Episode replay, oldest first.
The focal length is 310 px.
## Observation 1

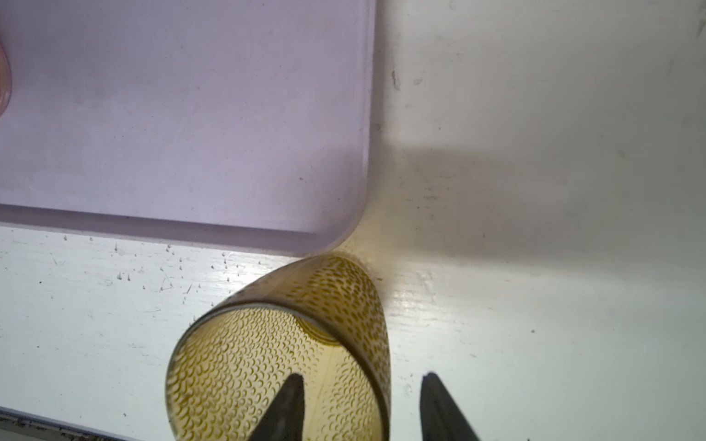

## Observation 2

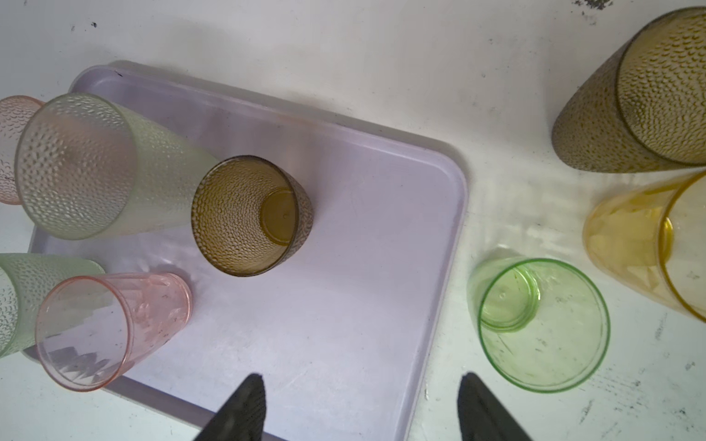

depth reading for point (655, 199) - 6.7 inches
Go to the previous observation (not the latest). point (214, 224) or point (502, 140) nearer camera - point (502, 140)
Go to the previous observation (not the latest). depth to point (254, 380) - 5.3 inches
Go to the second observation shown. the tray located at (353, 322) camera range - 10.6 inches
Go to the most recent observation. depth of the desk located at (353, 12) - 10.7 inches
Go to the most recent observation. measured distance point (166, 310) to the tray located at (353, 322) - 5.9 inches
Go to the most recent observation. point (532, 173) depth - 9.9 inches
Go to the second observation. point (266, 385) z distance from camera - 11.1 inches
